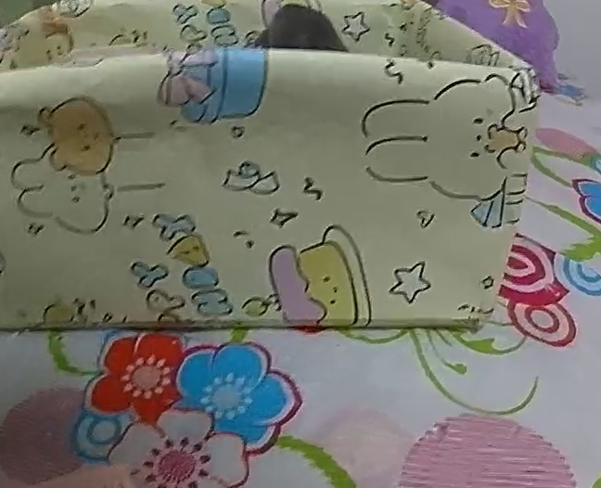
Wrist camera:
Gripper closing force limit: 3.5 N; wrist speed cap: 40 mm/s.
Point 384,361 is how far from the camera (mm)? Roughly is fine.
Answer: Its depth is about 190 millimeters.
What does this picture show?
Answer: A pale yellow-green box with cartoon prints sits on a white surface with a colorful floral pattern, with a dark object partly visible inside the box and something purple behind it.
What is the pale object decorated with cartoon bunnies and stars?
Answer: A box
How far off is the pale green cartoon-print fabric box seen at 224,187 from whoever took this picture (mm)? Roughly is fine.
Answer: The pale green cartoon-print fabric box seen at 224,187 sits about 167 millimeters away.
Say the depth of point 505,172. Give it in mm. Roughly is fine.
Answer: 169 millimeters or so.
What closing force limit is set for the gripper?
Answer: 3.5 N
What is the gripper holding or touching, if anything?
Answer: No gripper is clearly visible, so that can't be told
